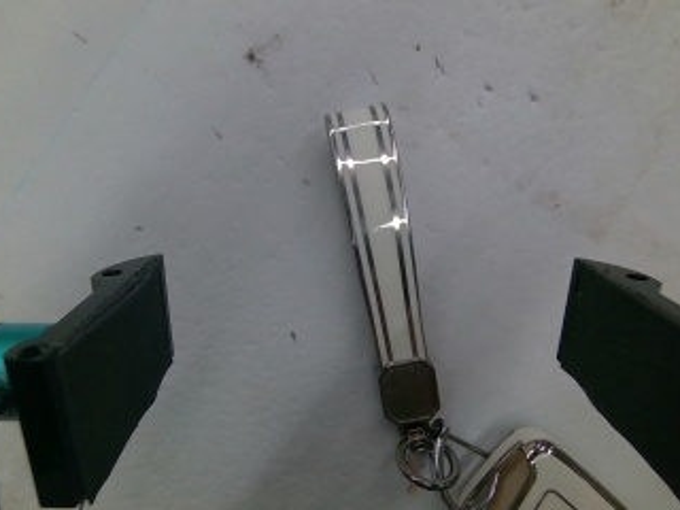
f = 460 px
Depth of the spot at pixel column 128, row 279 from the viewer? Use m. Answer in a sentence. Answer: Along the camera's viewing axis, the spot at pixel column 128, row 279 is 0.087 m out.
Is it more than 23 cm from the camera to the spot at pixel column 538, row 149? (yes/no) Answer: No
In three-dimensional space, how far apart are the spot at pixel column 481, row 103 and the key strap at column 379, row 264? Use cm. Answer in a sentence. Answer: The straight-line distance between the spot at pixel column 481, row 103 and the key strap at column 379, row 264 is 6.0 cm.
